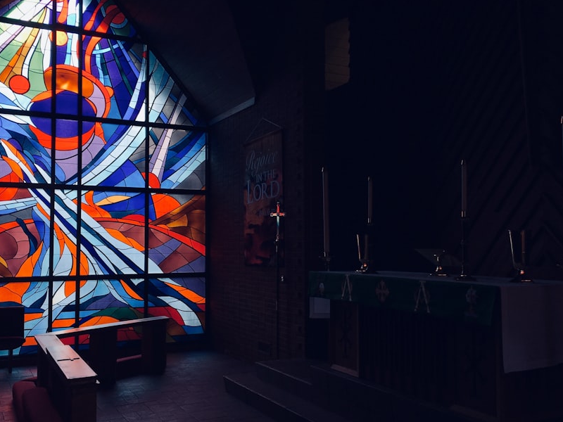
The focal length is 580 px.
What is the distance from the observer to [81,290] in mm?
7981

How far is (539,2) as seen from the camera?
15.1 feet

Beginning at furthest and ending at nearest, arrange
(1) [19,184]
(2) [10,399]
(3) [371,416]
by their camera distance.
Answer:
1. (1) [19,184]
2. (2) [10,399]
3. (3) [371,416]

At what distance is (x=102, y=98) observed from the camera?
8352 millimetres

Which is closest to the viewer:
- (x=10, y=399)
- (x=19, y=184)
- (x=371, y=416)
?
(x=371, y=416)

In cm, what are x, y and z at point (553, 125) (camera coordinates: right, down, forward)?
(209, -66, 450)

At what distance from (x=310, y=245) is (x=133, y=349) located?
11.2 feet

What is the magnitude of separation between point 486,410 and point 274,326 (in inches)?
147

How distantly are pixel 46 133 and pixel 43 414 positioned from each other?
193 inches

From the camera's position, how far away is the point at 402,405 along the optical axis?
396 centimetres

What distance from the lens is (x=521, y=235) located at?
3.54 metres

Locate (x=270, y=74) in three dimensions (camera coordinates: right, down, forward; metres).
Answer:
(-0.14, -1.72, 7.25)

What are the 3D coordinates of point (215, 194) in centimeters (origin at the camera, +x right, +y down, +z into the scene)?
(-101, -25, 879)

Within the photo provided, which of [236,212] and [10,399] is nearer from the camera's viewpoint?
[10,399]

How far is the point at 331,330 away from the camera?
5084 mm

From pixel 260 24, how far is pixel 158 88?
7.64 feet

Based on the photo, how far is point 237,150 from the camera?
8.17 metres

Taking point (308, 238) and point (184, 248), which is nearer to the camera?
point (308, 238)

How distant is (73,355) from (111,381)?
233 cm

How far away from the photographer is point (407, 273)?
191 inches

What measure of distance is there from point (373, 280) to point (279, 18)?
402cm

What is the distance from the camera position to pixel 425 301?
3.75m

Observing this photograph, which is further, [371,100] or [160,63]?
[160,63]
